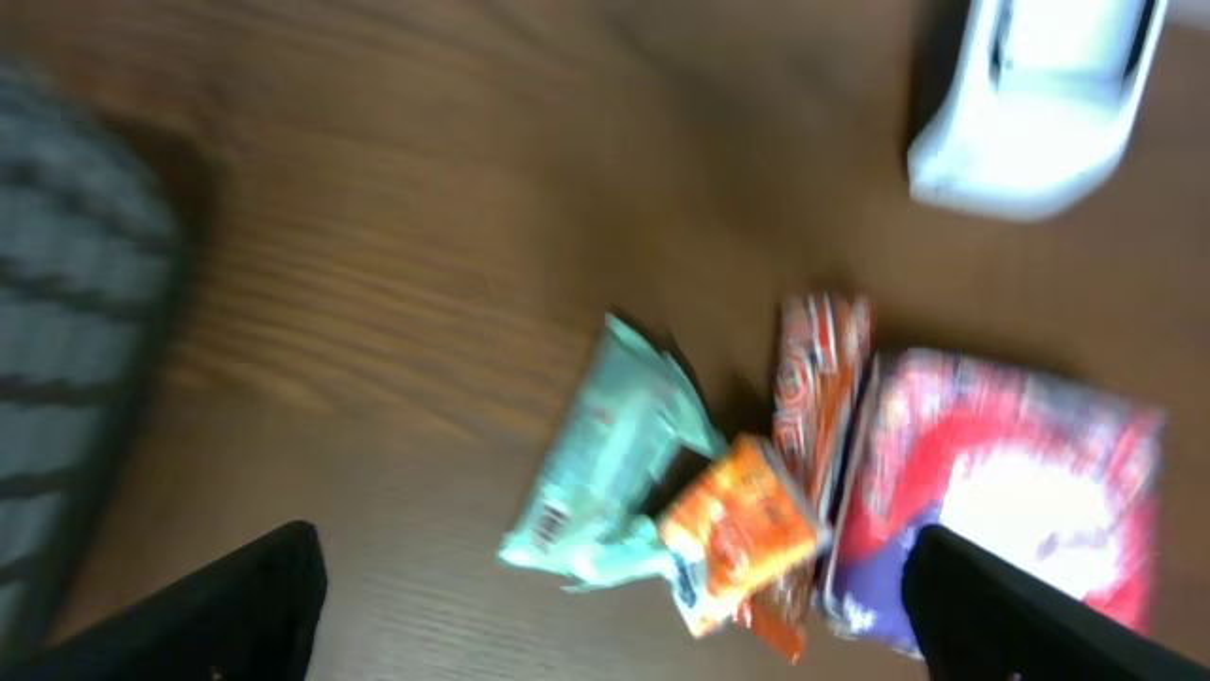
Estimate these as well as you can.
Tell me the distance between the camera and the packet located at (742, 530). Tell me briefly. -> Around 25 cm.
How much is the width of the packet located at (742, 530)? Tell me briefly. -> Somewhere near 5 cm.
